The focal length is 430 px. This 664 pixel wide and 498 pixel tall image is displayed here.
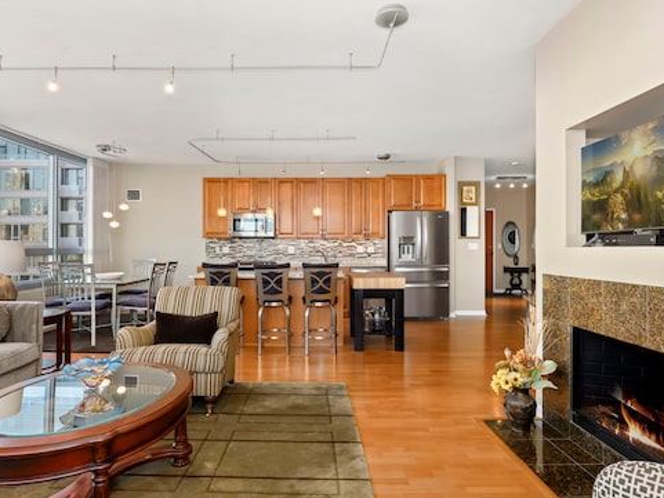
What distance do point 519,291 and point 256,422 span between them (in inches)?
348

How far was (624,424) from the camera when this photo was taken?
8.24 ft

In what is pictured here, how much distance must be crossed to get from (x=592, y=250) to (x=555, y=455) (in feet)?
3.89

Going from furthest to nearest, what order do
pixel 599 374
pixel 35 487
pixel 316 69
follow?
1. pixel 316 69
2. pixel 599 374
3. pixel 35 487

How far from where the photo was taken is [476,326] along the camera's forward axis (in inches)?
256

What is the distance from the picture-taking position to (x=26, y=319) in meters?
3.29

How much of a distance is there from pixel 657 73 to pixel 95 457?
296 centimetres

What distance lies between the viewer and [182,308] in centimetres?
351

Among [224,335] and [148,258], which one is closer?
[224,335]

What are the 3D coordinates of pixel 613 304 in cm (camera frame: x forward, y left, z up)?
(241, -150, -30)

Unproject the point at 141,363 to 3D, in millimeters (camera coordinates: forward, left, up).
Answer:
(2612, 1191, -714)

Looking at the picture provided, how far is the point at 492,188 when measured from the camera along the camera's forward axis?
10440 millimetres

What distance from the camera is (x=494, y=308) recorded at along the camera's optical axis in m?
8.33

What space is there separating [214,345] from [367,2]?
2.51 m

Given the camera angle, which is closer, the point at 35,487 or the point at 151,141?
the point at 35,487

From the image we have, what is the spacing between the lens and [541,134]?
317 centimetres

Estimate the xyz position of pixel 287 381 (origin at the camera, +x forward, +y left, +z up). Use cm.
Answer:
(379, 40, -117)

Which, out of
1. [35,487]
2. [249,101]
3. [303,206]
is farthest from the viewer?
[303,206]

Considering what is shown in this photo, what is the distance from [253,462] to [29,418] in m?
1.13

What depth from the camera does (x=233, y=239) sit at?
758 centimetres

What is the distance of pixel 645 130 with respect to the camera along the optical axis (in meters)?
2.29

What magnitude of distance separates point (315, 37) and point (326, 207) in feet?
14.4

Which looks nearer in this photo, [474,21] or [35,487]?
[35,487]
